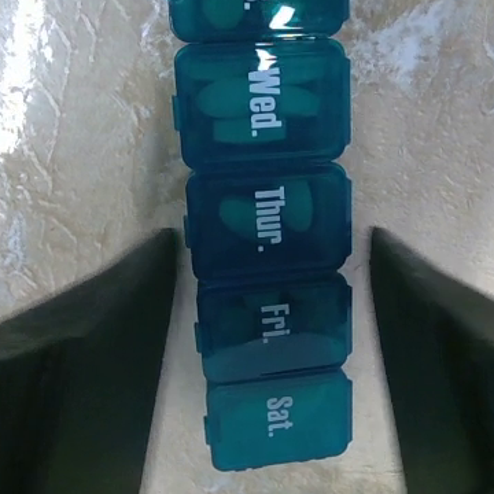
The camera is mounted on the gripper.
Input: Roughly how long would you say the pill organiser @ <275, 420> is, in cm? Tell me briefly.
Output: The longest measurement of the pill organiser @ <275, 420> is around 3.9 cm.
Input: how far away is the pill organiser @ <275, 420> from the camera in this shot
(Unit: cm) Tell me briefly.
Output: The camera sees the pill organiser @ <275, 420> at a depth of 14.3 cm.
